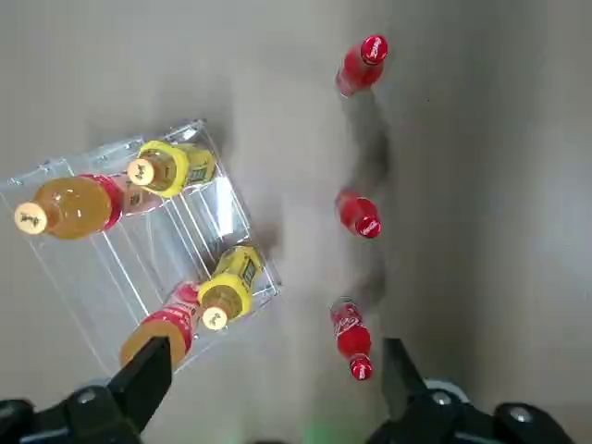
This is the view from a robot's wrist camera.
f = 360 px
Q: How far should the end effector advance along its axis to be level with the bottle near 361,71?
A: 29.8 cm
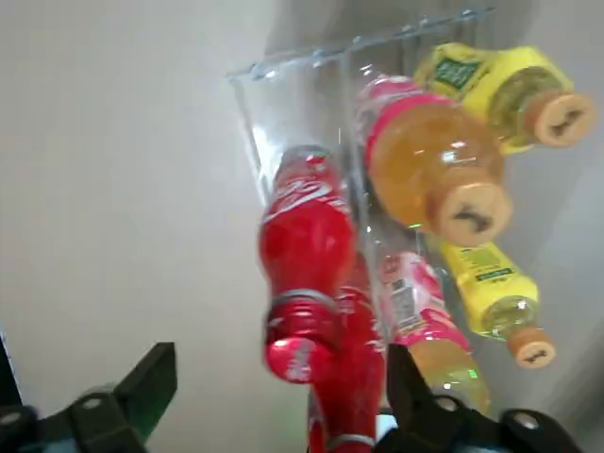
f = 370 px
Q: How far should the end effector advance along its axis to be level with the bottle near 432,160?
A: 1.8 cm
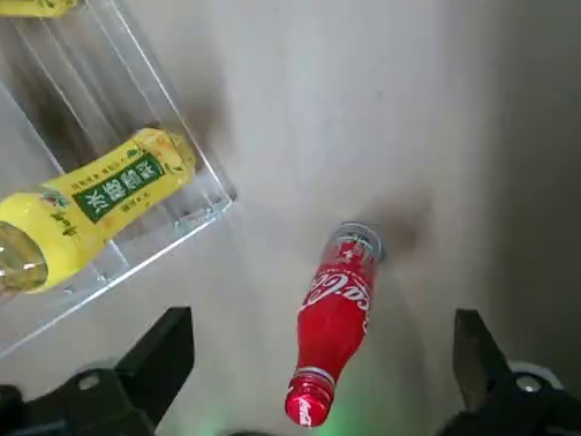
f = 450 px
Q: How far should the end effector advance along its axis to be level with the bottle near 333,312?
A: 15.1 cm
